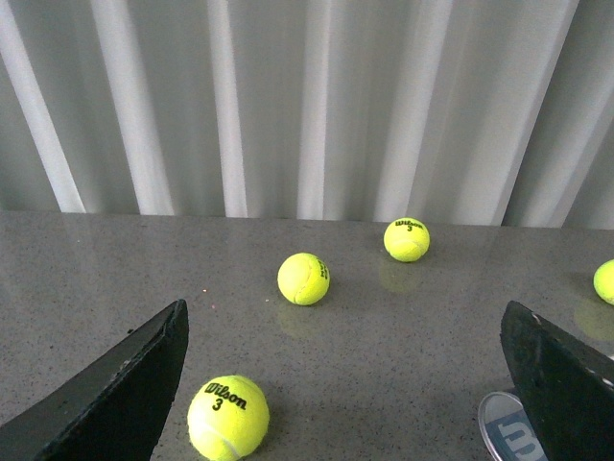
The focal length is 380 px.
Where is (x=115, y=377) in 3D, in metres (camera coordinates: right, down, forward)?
(-0.035, 0.026, 0.070)

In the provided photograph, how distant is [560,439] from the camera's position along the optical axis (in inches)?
3.16

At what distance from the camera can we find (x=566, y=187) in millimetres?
667

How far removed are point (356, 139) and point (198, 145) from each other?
0.897 feet

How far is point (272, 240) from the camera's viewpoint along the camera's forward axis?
2.110ft

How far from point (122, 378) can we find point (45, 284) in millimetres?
556

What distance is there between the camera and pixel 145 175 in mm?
662

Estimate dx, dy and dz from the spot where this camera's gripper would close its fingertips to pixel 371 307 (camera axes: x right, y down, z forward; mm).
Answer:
(78, 75, 412)

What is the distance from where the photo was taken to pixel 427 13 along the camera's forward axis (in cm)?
53.7

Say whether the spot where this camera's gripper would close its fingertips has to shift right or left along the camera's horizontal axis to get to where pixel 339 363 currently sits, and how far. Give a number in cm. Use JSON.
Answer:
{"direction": "right", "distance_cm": 2.8}

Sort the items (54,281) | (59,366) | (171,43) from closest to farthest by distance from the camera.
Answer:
1. (59,366)
2. (54,281)
3. (171,43)

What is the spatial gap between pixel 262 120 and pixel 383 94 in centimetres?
19.9

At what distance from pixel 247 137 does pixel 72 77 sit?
0.283 metres

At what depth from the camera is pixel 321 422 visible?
1.209 feet

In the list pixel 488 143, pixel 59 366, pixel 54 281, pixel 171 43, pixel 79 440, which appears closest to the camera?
pixel 79 440

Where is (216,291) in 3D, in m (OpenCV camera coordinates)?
(-0.124, 0.076, 0.526)

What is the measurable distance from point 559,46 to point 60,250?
0.806m

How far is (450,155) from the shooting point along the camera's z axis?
26.12 inches

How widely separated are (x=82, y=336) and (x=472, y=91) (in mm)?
651

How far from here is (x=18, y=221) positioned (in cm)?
65.9

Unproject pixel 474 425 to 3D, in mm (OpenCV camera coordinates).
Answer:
(165, 187, 374)

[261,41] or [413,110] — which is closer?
[261,41]

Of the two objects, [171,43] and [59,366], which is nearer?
[59,366]

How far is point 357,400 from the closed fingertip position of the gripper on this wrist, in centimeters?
32.7

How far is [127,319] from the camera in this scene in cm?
47.1

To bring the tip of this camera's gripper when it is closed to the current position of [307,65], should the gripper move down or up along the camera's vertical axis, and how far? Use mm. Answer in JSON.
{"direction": "up", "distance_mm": 279}

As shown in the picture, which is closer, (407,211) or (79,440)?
(79,440)
